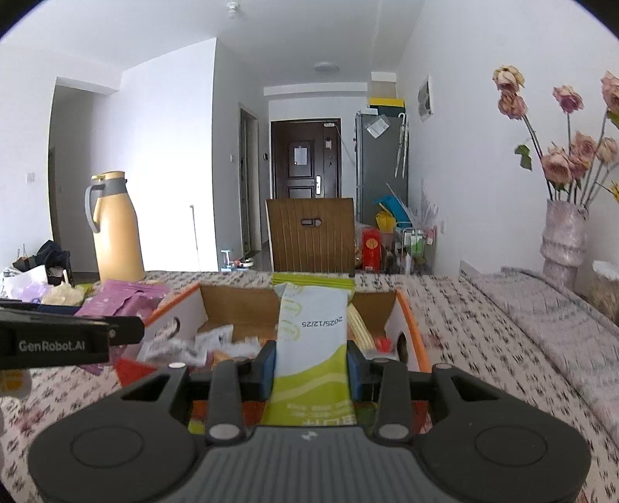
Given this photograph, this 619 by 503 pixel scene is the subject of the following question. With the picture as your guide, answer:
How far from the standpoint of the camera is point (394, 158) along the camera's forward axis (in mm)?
2810

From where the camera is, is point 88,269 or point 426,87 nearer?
point 426,87

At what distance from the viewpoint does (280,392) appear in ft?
0.380

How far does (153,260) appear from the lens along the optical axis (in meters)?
2.965

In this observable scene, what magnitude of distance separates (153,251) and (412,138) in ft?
10.001

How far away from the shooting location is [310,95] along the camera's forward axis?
13.211 feet

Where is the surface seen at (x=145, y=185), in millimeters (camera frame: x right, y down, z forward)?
(-1821, -1045, 2686)

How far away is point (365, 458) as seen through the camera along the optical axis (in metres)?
0.048

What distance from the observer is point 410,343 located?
29.9 cm

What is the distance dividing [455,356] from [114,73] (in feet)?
13.299

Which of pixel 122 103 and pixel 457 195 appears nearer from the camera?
pixel 457 195

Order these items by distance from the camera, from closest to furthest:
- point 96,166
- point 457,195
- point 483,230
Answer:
point 483,230
point 457,195
point 96,166

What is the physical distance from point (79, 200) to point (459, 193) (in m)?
4.215

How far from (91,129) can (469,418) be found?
420.2cm

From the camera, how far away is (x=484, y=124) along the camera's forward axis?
1.044 metres

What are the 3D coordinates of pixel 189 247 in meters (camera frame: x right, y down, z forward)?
(-1.289, -0.345, 2.878)

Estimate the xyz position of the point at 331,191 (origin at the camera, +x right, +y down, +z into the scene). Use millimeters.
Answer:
(347, -1476, 4677)

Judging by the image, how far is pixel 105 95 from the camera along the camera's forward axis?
233.6 centimetres

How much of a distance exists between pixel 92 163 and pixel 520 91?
13.461 feet

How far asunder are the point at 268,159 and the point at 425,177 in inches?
120.35

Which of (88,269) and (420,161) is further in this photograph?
(88,269)

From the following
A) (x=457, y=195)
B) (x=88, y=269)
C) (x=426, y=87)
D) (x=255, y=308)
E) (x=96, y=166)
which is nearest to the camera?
(x=255, y=308)

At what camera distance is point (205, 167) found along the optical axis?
2599mm
